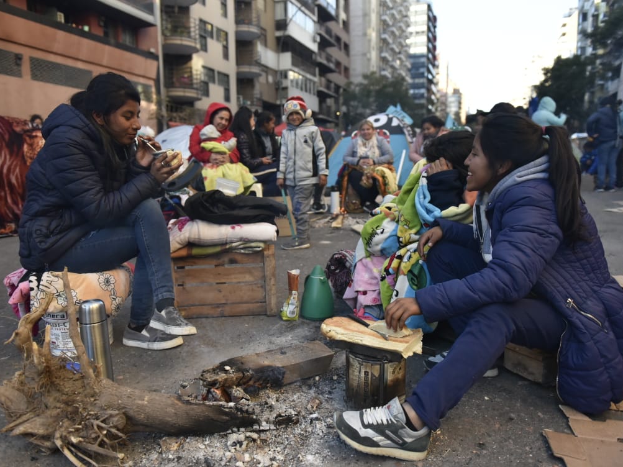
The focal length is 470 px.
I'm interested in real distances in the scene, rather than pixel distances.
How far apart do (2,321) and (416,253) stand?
3.13 m

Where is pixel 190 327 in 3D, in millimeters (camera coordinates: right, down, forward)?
(-799, 624, 3124)

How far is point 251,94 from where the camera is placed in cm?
3567

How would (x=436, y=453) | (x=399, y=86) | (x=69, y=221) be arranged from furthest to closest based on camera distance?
(x=399, y=86) > (x=69, y=221) > (x=436, y=453)

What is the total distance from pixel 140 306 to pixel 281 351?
3.63ft

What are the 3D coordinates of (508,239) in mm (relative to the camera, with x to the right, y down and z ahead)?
(809, 24, 1951)

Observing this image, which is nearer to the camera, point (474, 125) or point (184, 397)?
point (184, 397)

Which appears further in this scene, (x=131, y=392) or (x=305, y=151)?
(x=305, y=151)

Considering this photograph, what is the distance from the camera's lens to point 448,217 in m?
2.86

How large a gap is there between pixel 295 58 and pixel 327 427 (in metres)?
43.0

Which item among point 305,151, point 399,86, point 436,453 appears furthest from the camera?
point 399,86

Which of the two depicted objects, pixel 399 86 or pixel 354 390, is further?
pixel 399 86

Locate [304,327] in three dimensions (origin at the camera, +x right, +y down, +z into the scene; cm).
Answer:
(-5, 68, 339)

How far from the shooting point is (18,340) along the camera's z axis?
1.93 m

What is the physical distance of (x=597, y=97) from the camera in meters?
54.1

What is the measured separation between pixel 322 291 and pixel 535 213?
182 cm

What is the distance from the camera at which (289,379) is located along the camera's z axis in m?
2.48

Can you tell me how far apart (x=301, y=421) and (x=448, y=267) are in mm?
1139

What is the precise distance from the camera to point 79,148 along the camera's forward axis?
262 cm

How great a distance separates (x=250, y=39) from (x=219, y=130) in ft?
104

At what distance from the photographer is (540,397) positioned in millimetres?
2347

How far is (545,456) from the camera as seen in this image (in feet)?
6.22

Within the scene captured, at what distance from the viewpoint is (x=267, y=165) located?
7130 mm
